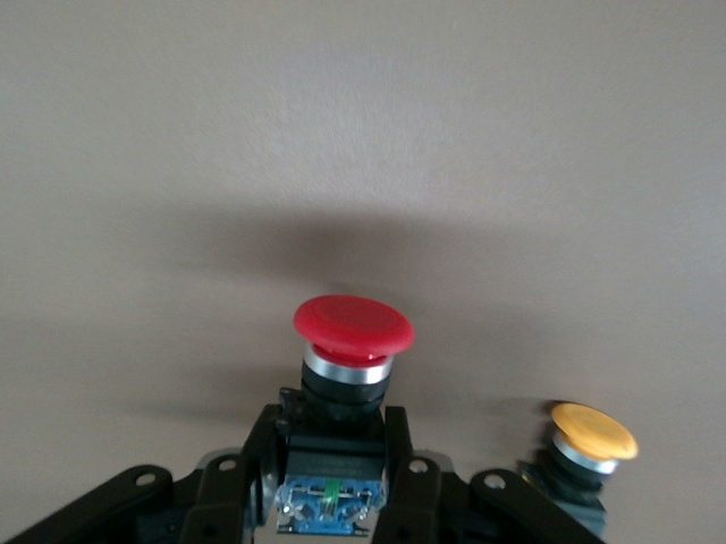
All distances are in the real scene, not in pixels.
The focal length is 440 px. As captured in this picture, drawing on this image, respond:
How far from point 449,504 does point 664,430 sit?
0.643 ft

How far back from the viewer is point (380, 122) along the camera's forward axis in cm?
20.5

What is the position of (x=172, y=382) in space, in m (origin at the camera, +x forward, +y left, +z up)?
(0.226, 0.100, -0.056)

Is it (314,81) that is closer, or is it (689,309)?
(314,81)

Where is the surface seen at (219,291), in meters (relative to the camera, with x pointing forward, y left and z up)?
(0.218, 0.073, -0.009)

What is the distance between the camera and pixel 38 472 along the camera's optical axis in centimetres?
23.4

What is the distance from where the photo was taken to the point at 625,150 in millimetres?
210

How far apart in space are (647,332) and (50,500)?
0.332 meters

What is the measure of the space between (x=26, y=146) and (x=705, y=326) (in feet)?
1.143

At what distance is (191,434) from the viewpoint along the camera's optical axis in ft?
0.761

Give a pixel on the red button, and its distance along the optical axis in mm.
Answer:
(353, 329), 140 mm

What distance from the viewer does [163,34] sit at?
0.196 m

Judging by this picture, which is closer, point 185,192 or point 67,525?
point 67,525

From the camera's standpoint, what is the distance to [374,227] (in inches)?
8.42

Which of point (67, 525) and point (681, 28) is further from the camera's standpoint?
point (681, 28)

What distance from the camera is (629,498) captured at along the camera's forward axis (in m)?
0.246

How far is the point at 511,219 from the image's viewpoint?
215mm

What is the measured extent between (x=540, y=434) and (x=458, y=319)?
81 millimetres
